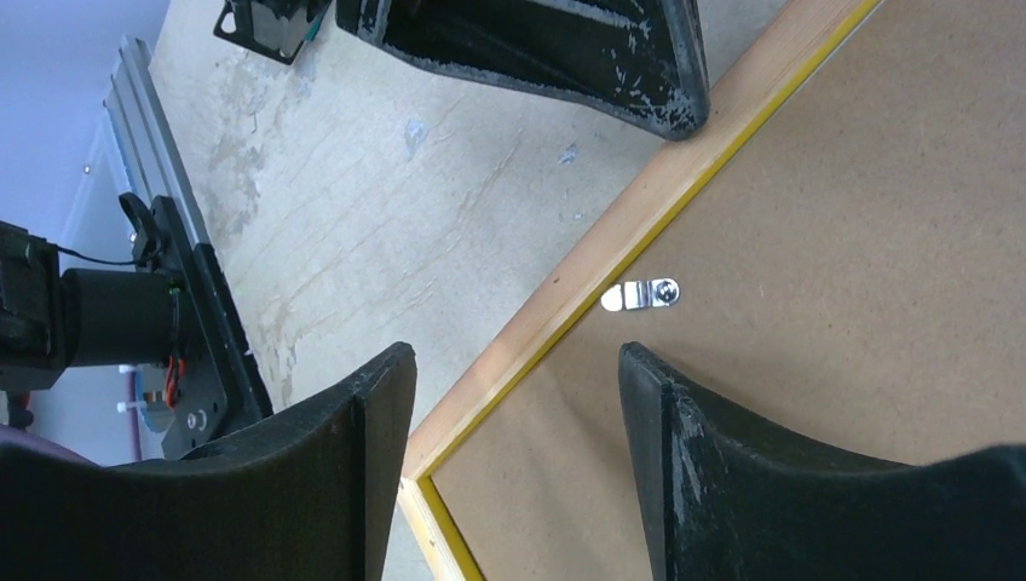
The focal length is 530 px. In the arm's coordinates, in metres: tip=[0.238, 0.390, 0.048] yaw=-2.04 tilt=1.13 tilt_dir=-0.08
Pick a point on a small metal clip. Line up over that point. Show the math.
Small metal clip: pixel (632, 295)
Spot straight below the gripper: (565, 352)
Gap right in the image ≈ 0.024 m
Gap up in the image ≈ 0.017 m
Image right, in the arm's axes = (cos(yaw), sin(yaw)) = (cos(-2.04), sin(-2.04)) = (-0.452, -0.892)
Image up, in the arm's axes = (-sin(yaw), cos(yaw)) = (0.892, -0.452)
Move = gap right * image right + gap up * image up = 0.024 * (-0.452, -0.892) + 0.017 * (0.892, -0.452) = (0.004, -0.029) m
New position = tip + move = (0.238, 0.390) + (0.004, -0.029) = (0.242, 0.361) m
Distance to move = sqrt(0.004^2 + (-0.029)^2) = 0.029 m
Lined up to begin with (within 0.02 m)? 0.029 >= 0.02, so no
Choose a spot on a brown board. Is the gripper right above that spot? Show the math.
Brown board: pixel (842, 253)
Spot straight below the gripper: (565, 352)
Gap right in the image ≈ 0.078 m
Gap up in the image ≈ 0.024 m
Image right, in the arm's axes = (cos(yaw), sin(yaw)) = (cos(-2.04), sin(-2.04)) = (-0.452, -0.892)
Image up, in the arm's axes = (-sin(yaw), cos(yaw)) = (0.892, -0.452)
Move = gap right * image right + gap up * image up = 0.078 * (-0.452, -0.892) + 0.024 * (0.892, -0.452) = (-0.014, -0.080) m
New position = tip + move = (0.238, 0.390) + (-0.014, -0.080) = (0.224, 0.310) m
Distance to move = sqrt((-0.014)^2 + (-0.080)^2) = 0.081 m
Lined up (within 0.02 m)? 0.081 >= 0.02, so no
